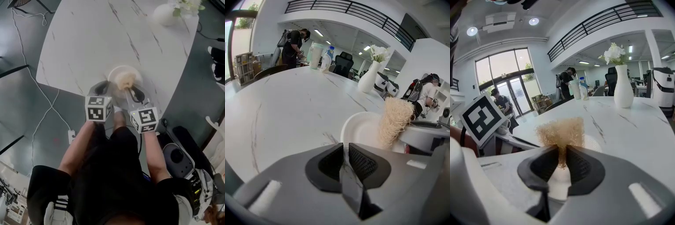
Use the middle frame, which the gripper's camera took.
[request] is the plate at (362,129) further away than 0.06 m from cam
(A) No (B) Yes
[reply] (B) Yes
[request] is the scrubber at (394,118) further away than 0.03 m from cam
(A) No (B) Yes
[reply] (B) Yes
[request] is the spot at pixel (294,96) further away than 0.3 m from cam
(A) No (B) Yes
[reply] (A) No
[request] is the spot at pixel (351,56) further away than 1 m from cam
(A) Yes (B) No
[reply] (A) Yes
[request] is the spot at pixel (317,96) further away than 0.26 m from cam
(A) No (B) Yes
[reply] (A) No
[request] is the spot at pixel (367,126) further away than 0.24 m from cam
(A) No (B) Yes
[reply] (A) No
